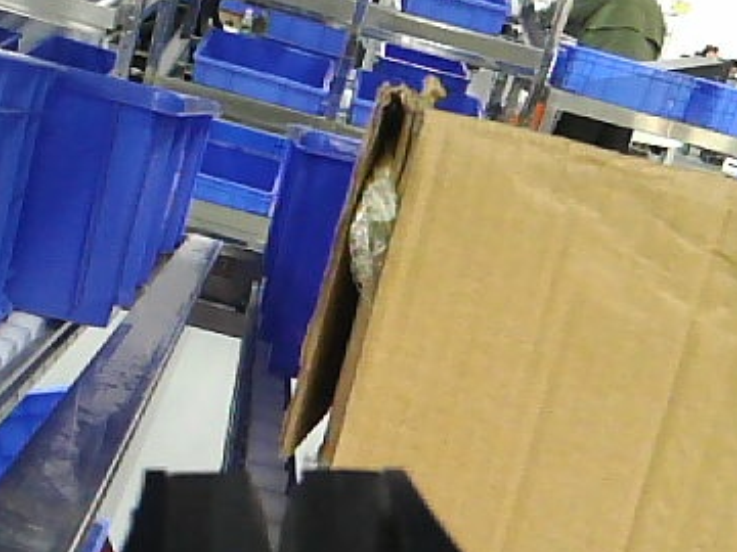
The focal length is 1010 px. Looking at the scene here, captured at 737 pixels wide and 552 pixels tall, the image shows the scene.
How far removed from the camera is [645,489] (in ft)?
1.185

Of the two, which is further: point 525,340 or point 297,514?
point 525,340

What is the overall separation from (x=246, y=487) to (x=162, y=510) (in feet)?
0.035

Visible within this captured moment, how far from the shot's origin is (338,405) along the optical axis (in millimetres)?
376

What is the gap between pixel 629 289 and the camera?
356mm

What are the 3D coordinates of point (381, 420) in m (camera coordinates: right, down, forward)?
(0.005, 0.051, 0.362)

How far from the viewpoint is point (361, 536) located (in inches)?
4.01

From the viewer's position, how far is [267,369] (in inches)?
26.97

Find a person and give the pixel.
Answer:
[617,7]

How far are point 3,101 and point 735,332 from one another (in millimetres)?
357

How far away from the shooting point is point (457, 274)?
0.356 metres

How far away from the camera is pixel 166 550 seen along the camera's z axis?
9.5cm

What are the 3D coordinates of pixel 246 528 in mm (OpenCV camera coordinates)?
(-12, 25, 100)

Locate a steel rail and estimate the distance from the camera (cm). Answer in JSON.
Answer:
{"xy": [50, 508], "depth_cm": 34.5}

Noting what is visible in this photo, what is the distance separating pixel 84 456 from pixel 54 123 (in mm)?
293

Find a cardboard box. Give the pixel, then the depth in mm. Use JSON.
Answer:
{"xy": [623, 405], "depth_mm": 359}

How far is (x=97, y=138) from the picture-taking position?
0.634 meters

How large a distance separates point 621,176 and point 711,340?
0.063 meters

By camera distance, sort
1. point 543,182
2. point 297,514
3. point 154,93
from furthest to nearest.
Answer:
point 154,93, point 543,182, point 297,514
